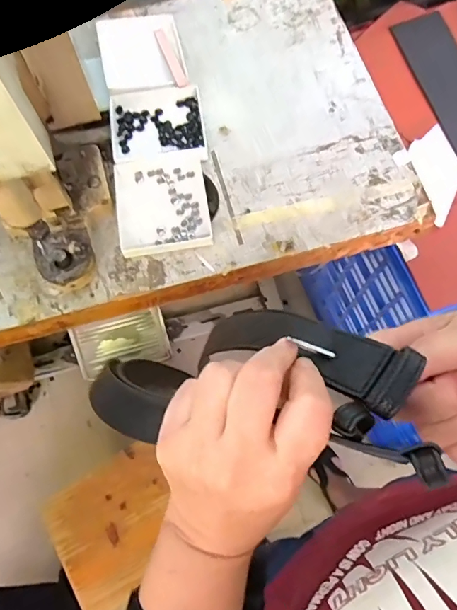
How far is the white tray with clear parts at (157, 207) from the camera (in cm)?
60.2
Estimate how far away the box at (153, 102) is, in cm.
65.7
